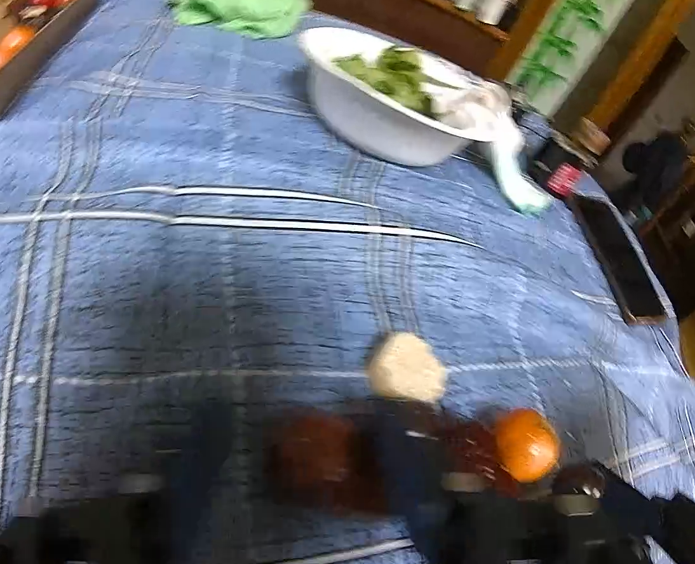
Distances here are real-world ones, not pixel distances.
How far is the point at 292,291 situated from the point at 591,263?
0.962ft

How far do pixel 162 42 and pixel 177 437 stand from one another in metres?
0.32

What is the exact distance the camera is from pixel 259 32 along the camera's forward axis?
0.33 metres

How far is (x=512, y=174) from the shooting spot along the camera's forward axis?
301mm

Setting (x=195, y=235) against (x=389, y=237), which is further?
(x=389, y=237)

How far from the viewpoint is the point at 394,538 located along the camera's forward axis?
0.12 m

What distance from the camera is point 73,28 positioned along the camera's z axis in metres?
0.23

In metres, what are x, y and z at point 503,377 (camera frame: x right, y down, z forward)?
(0.081, 0.047, 0.185)

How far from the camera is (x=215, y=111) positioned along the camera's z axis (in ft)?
0.72

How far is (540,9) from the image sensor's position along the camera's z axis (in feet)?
1.72

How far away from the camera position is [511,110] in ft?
1.10

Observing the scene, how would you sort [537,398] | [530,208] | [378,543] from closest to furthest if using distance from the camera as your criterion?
[378,543]
[537,398]
[530,208]

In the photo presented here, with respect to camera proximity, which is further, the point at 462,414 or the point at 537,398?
the point at 537,398

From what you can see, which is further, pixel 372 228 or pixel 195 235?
pixel 372 228

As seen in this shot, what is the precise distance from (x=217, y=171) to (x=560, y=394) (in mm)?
221

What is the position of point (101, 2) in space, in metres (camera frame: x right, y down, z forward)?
(-0.254, -0.318, 0.283)

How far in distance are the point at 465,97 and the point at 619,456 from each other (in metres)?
0.28

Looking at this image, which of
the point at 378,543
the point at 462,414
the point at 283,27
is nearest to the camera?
the point at 378,543

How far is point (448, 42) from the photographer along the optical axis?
0.60m

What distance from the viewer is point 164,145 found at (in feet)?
0.59

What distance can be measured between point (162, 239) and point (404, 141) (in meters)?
0.15

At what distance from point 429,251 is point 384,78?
0.372ft

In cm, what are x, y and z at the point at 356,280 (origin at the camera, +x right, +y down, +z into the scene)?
(0.4, -0.1, 18.1)
